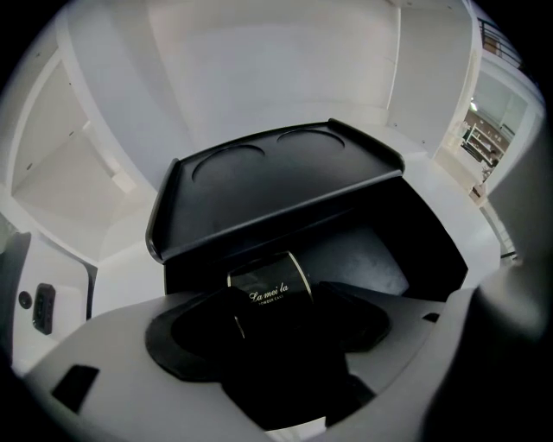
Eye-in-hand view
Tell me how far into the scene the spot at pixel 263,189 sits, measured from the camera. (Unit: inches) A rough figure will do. approximately 4 inches
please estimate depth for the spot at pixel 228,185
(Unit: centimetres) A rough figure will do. approximately 11 centimetres
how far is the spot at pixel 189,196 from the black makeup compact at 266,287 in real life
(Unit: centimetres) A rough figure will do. approximately 11 centimetres
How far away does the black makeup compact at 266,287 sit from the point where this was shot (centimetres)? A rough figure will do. approximately 10 centimetres
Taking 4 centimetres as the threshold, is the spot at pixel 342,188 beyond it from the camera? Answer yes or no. yes
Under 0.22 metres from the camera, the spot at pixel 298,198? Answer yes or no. yes
